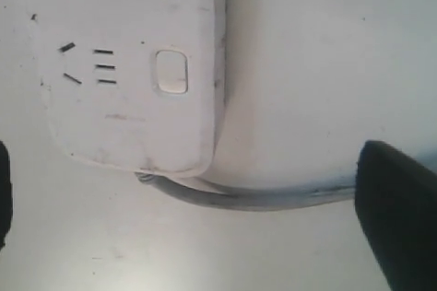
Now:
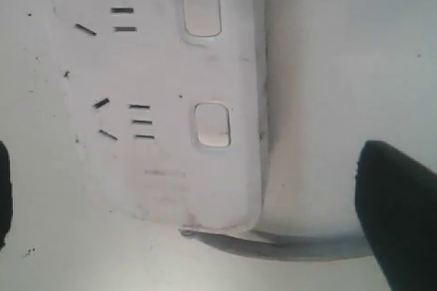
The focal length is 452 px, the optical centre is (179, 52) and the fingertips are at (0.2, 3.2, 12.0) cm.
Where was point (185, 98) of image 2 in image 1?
[147, 44]
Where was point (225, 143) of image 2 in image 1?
[183, 89]
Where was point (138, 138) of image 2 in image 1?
[101, 83]
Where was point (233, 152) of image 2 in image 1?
[190, 98]
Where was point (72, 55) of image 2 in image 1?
out of view
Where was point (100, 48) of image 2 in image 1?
out of view
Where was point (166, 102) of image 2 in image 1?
[129, 48]
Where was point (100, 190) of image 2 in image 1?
[63, 133]
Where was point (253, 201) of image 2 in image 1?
[205, 147]
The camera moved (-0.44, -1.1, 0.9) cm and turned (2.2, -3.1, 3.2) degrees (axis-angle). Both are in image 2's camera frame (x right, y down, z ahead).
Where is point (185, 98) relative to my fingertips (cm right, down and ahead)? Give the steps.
Same point in image 1: (147, 44)
Lens distortion: small
Corrected for the turn = (147, 44) rotated by (-2.2, 3.1, -3.2) degrees = (172, 62)
Shift in y = 62 - 98 = -36 px
Pixels from centre = 62 - 52 = 10 px
Depth = (focal length · move down - pixels from centre · move ahead) / shift = (452 · (-1.1) - 10 · 0.9) / (-36) = (-497.2 - 9) / (-36) = -506.2 / (-36) = 14.1 cm
Right of the camera = (x - centre x) · depth / focal length = (185 - 179) · 14.1 / 452 = 0.2 cm
Down from the camera = (y - centre y) · depth / focal length = (98 - 52) · 14.1 / 452 = 1.4 cm
From the fingertips = (right, down, depth) - fingertips = (0.2, 1.4, 14.1) - (0.2, 3.2, 12.0) = (0.0, -1.8, 2.1) cm
Is that point where the fingertips would close? no
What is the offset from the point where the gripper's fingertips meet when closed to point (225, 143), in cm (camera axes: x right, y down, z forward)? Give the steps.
Same point in image 1: (183, 89)
Lens distortion: small
Corrected for the turn = (183, 89) rotated by (-2.2, 3.1, -3.2) degrees = (210, 106)
Shift in y = 106 - 143 = -37 px
Pixels from centre = 106 - 52 = 54 px
Depth = (focal length · move down - pixels from centre · move ahead) / shift = (452 · (-1.1) - 54 · 0.9) / (-37) = (-497.2 - 48.6) / (-37) = -545.8 / (-37) = 14.8 cm
Right of the camera = (x - centre x) · depth / focal length = (225 - 179) · 14.8 / 452 = 1.5 cm
Down from the camera = (y - centre y) · depth / focal length = (143 - 52) · 14.8 / 452 = 3.0 cm
From the fingertips = (right, down, depth) - fingertips = (1.5, 3.0, 14.8) - (0.2, 3.2, 12.0) = (1.3, -0.2, 2.8) cm
Is that point where the fingertips would close? no
